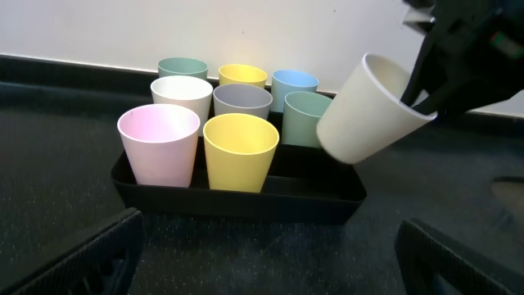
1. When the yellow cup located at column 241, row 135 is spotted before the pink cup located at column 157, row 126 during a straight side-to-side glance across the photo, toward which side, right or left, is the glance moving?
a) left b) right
a)
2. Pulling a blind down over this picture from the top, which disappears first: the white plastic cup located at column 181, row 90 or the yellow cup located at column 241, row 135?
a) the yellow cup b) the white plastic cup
b)
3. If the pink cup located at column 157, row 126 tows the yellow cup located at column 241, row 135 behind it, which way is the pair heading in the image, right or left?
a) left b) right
a)
